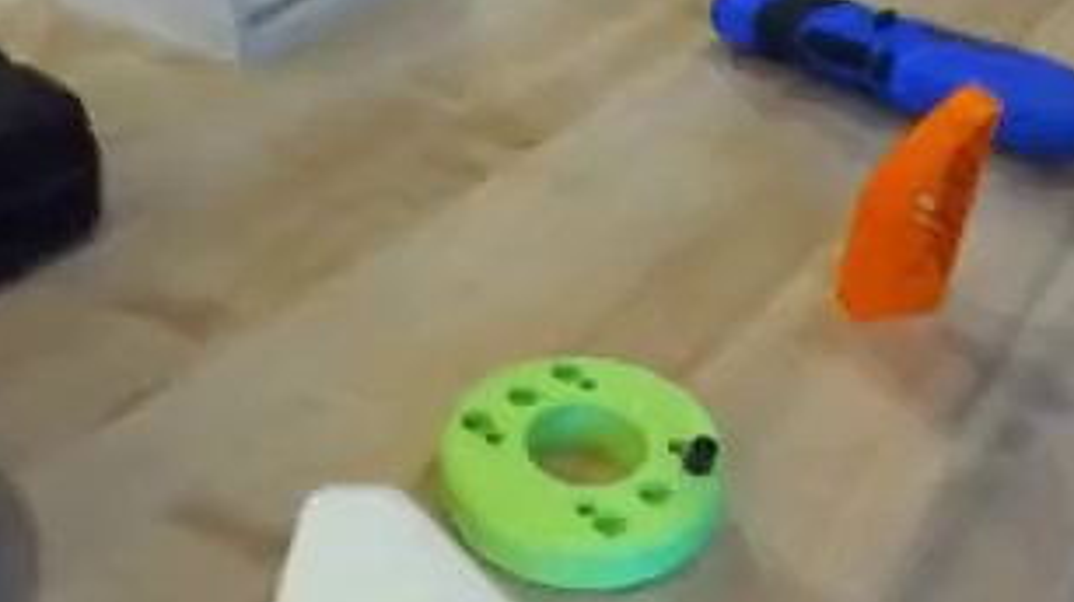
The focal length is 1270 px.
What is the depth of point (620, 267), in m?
0.504
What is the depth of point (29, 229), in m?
0.450
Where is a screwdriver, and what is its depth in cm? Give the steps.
Position in the image: (907, 57)
Edge pixels: (906, 118), (940, 26)
Apparent size = √((940 - 906)² + (118 - 26)²) = 98 px
Real size ≈ 4.6 cm
Distance from the camera = focal length × real size / apparent size = 1270 × 4.6 / 98 = 59.6 cm
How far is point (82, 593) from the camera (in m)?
0.349
